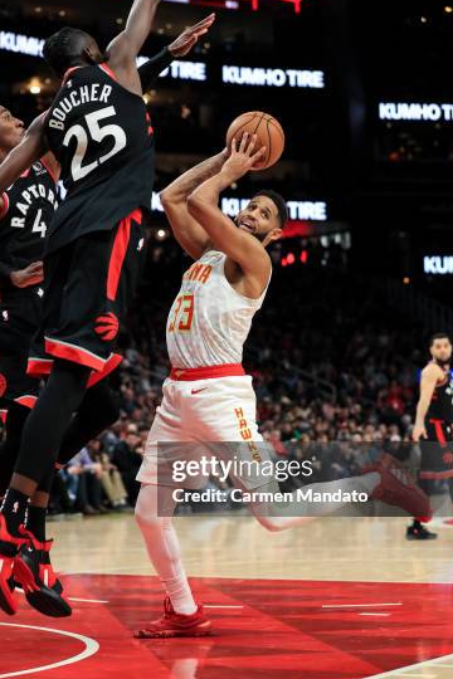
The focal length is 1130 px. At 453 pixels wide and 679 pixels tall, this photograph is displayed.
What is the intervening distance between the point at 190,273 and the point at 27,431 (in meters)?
2.23

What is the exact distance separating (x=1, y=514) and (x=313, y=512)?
198 centimetres

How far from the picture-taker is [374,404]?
27.0m

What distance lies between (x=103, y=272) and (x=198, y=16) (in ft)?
109

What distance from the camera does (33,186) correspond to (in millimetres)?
6164

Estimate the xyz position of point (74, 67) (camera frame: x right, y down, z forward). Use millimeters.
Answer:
(-628, -1129, 4678)

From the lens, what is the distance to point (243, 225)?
246 inches

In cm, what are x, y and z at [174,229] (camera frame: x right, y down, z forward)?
(-30, -64, 652)

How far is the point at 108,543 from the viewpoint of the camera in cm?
1219

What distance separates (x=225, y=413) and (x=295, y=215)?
92.6 feet

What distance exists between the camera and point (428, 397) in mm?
12421

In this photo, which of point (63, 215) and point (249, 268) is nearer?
point (63, 215)

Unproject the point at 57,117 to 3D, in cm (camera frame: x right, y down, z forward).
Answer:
(-67, -88, 450)

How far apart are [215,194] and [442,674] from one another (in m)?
2.57

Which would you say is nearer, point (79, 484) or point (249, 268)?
point (249, 268)

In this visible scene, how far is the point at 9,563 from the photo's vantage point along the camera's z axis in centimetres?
420

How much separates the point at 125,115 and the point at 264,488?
7.22ft

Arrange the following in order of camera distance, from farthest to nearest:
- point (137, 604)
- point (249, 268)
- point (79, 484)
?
point (79, 484)
point (137, 604)
point (249, 268)

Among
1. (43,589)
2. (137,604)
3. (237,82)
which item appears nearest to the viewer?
(43,589)

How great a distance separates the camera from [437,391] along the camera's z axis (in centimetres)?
1266

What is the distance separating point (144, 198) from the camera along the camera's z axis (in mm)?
4511

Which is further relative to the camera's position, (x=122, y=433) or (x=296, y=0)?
(x=296, y=0)

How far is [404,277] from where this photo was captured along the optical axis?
36.1 m
